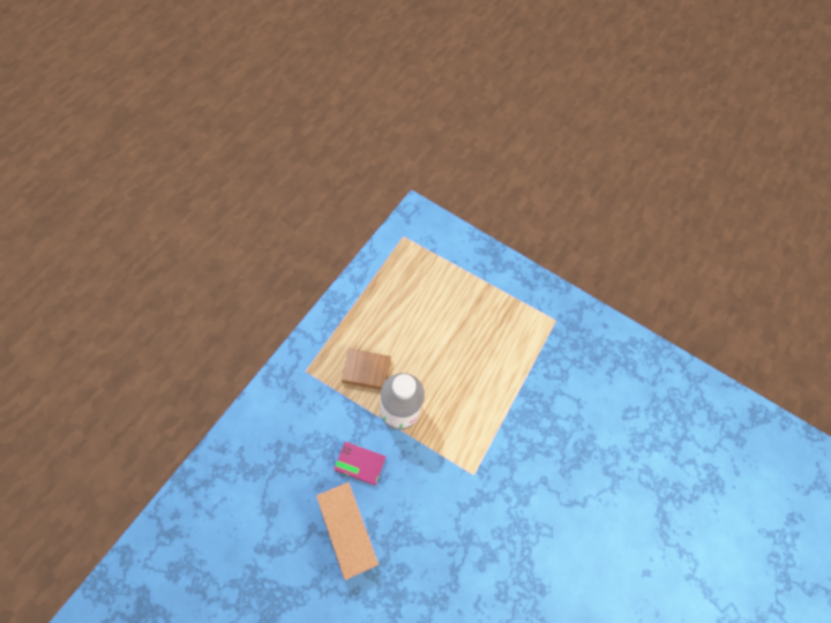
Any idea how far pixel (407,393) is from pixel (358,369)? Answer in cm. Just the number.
14.8

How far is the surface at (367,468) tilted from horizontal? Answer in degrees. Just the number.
0

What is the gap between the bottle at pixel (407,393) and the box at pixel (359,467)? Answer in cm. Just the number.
4.3

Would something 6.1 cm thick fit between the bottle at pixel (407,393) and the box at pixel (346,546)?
yes

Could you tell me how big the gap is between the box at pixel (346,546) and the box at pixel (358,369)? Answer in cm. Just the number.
14.5

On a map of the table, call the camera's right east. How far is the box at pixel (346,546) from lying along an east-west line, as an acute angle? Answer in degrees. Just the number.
67

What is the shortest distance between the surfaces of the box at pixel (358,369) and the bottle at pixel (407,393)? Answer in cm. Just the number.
0.8

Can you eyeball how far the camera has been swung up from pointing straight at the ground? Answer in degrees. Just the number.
25

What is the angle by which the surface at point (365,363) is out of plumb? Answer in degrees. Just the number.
90

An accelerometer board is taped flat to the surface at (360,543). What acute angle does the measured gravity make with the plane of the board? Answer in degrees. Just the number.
90

